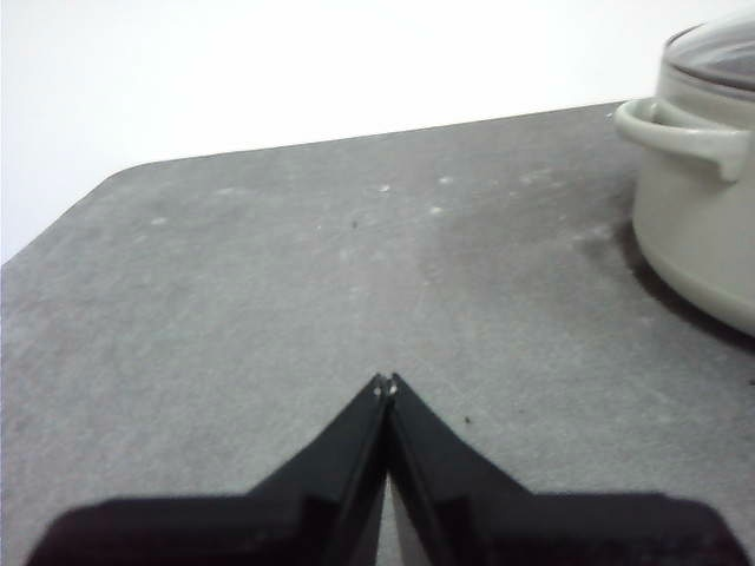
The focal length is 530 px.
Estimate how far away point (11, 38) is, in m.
0.664
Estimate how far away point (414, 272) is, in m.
0.407
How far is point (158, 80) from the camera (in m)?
0.696
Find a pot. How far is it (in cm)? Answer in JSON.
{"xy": [708, 202], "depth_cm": 27.3}
